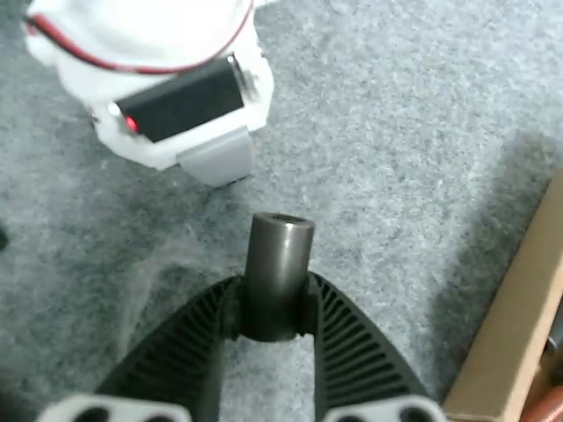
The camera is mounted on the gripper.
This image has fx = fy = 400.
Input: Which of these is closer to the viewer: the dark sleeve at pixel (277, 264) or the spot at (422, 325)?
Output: dark sleeve at pixel (277, 264)
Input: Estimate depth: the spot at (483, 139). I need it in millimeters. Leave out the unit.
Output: 237
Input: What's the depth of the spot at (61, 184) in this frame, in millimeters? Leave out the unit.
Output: 175
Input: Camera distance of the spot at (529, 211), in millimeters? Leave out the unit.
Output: 219
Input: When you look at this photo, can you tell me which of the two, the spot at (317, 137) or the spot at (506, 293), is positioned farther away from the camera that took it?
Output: spot at (317, 137)
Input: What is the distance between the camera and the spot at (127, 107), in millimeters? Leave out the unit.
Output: 88
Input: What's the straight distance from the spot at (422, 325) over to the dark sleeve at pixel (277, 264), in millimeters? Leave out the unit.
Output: 94
